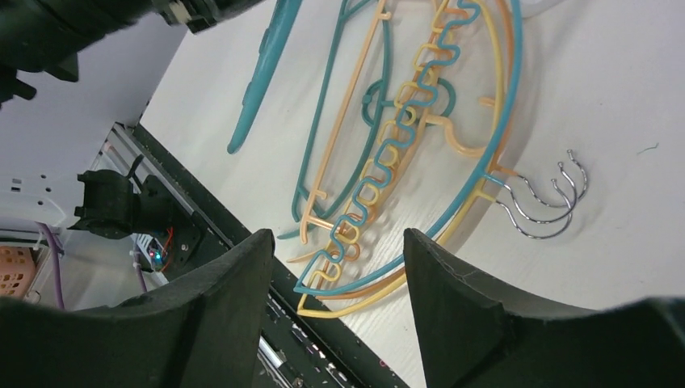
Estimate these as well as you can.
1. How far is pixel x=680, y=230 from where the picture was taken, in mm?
Pixel x=680, y=230 sits about 277 mm away.
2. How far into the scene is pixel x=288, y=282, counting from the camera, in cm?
It's 45.5 cm away.
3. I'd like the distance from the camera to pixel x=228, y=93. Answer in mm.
About 586 mm.
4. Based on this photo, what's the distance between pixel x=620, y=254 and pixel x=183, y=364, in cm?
34.9 cm
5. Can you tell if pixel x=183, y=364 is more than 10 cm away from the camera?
no
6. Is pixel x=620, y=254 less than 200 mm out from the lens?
no
